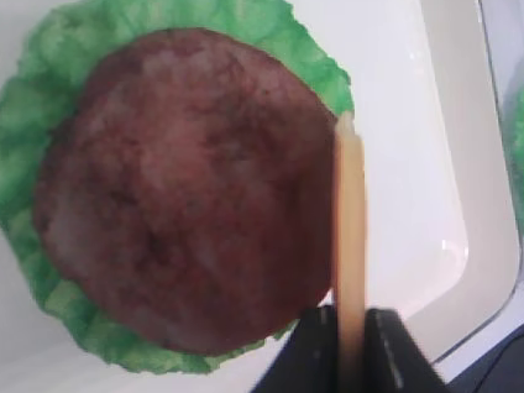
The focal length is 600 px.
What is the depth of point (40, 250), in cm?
15.7
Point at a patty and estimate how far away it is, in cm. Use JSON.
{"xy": [185, 188], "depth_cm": 16.3}
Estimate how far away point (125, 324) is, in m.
0.16
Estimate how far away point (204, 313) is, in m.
0.17
